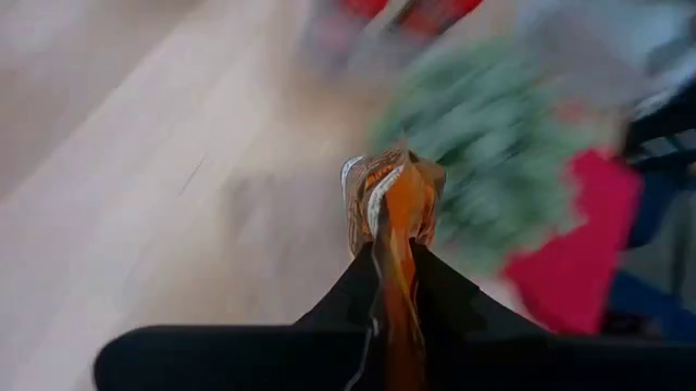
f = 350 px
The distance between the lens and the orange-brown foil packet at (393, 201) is 102 mm.
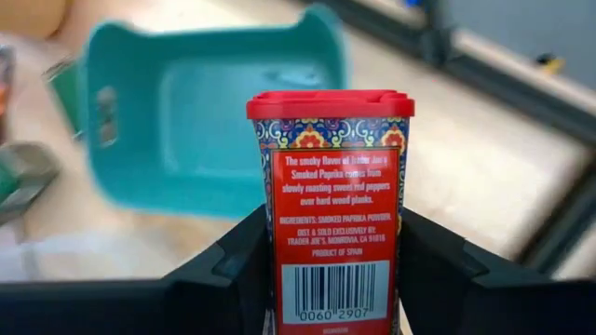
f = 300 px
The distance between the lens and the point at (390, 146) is 81 mm.
